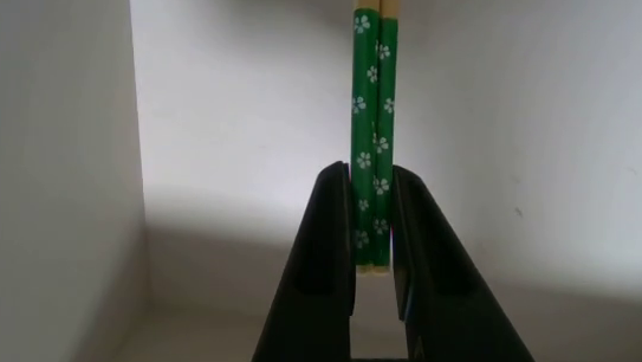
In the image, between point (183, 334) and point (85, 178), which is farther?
point (183, 334)

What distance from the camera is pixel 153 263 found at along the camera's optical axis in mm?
239

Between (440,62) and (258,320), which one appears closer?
(440,62)

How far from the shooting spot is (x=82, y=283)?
0.572 ft

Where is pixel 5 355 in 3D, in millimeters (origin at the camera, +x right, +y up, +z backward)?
(-108, -60, -136)

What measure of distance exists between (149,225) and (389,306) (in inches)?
5.84

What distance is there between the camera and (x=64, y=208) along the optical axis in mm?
155

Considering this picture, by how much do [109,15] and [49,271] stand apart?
0.10 meters

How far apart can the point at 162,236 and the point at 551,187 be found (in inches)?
8.62

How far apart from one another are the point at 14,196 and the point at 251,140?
0.325 ft

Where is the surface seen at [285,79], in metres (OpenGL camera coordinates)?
(-0.017, 0.048, -0.187)

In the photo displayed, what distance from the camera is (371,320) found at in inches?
9.05

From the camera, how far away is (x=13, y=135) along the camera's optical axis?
12.6 centimetres

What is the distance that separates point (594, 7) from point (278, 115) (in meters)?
0.15

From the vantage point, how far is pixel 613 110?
0.588 ft

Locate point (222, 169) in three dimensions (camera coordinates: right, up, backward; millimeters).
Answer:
(-52, 6, -209)

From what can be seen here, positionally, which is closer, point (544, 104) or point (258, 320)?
point (544, 104)

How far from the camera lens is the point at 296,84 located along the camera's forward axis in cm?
18.7

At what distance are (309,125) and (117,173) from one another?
3.74 inches

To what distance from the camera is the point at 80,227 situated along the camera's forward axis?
0.551 feet

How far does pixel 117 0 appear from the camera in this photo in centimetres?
16.8
